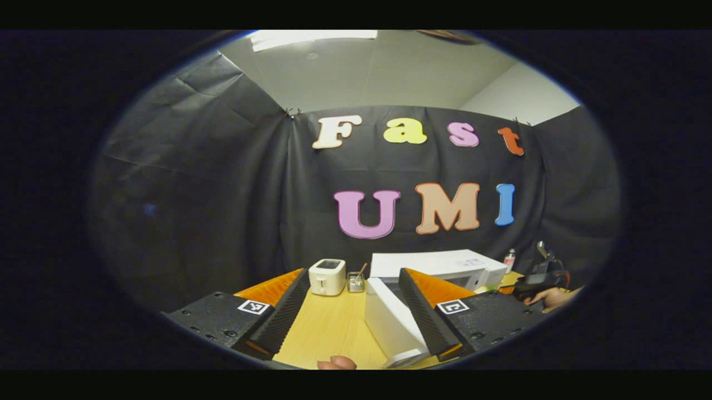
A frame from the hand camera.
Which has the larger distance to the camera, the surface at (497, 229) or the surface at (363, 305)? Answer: surface at (497, 229)
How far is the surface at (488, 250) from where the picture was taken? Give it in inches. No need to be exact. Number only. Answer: 30
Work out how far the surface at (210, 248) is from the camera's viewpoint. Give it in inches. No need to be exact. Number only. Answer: 18
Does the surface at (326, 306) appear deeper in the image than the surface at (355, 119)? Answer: Nope
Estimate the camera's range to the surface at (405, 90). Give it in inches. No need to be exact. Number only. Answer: 54
